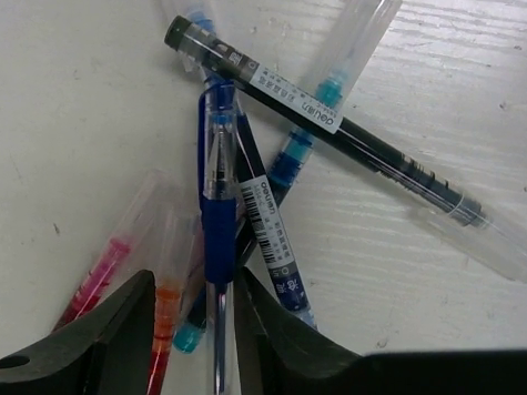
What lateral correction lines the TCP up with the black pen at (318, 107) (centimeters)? Estimate: 3.8 centimeters to the right.
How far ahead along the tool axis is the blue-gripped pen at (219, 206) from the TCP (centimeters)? Around 1.3 centimeters forward.
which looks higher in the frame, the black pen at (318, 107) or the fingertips In the frame, the black pen at (318, 107) appears higher than the fingertips.
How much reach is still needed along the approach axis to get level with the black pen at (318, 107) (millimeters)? 30 millimeters forward.
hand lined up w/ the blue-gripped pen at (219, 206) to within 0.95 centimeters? No.
